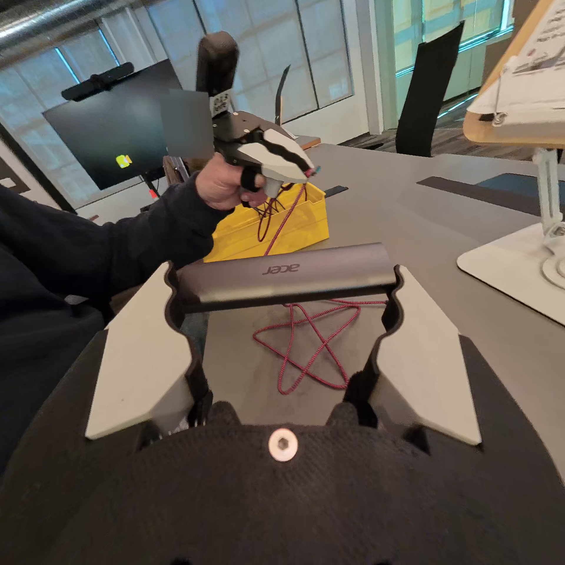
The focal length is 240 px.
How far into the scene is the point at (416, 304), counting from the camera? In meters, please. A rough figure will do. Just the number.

0.10

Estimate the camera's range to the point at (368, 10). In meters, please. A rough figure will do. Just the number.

3.67

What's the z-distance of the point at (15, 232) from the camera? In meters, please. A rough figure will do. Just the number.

0.33

